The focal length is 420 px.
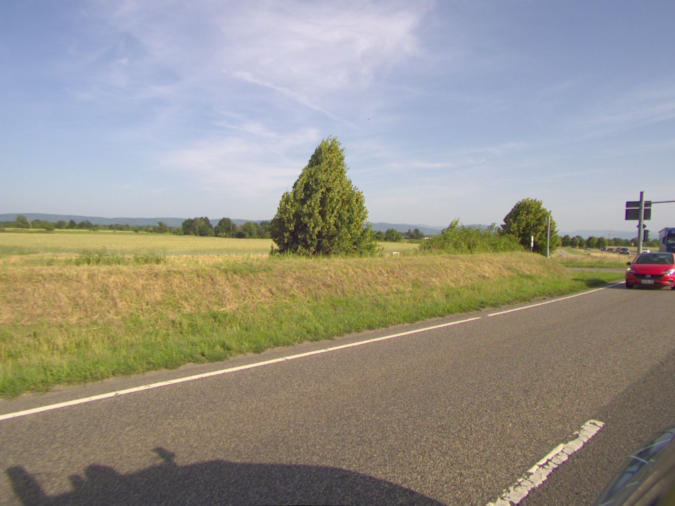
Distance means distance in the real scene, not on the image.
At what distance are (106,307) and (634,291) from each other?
1734cm

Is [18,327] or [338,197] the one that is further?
[338,197]

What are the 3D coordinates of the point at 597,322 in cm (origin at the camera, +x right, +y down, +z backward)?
(532, 138, -906)

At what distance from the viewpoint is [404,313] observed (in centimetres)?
920

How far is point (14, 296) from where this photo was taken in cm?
589

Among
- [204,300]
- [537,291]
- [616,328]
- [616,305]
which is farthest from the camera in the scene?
[537,291]

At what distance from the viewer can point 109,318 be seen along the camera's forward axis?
6.39m

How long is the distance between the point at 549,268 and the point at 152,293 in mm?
19962

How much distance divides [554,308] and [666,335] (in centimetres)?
356

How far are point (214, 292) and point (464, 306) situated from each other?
635 cm

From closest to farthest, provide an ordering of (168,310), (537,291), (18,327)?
(18,327)
(168,310)
(537,291)

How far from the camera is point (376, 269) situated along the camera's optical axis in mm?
11996

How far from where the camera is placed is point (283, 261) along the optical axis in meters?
10.7

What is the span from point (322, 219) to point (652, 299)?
37.6 ft

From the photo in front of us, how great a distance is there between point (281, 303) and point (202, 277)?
1683 mm

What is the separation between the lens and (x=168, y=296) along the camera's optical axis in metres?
7.35

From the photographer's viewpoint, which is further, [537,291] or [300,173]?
[300,173]

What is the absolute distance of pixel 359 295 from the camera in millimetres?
10267

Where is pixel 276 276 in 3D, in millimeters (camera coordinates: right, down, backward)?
(-1391, 517, -9463)

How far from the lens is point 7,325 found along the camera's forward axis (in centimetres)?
538

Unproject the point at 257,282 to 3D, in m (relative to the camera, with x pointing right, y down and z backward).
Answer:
(-1.73, 0.60, -8.92)

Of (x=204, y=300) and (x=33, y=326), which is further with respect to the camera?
(x=204, y=300)

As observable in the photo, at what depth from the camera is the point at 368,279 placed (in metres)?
11.3
